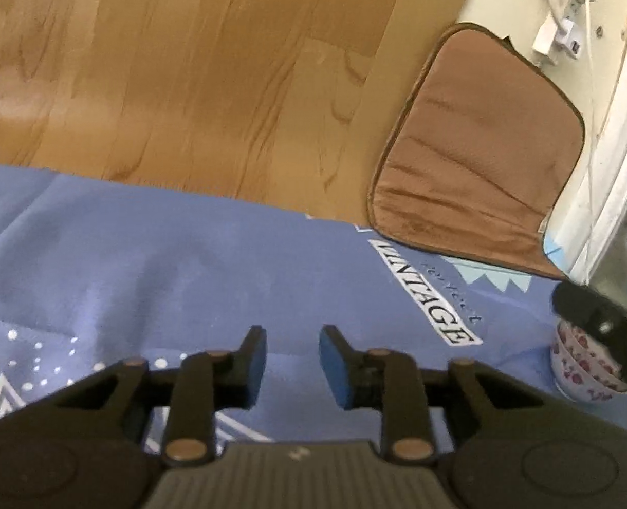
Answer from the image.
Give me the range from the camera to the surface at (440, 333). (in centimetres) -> roughly 27.2 cm
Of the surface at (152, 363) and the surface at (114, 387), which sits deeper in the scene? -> the surface at (152, 363)
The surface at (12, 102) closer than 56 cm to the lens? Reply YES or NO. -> YES
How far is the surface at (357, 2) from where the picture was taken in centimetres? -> roughly 36.3 cm
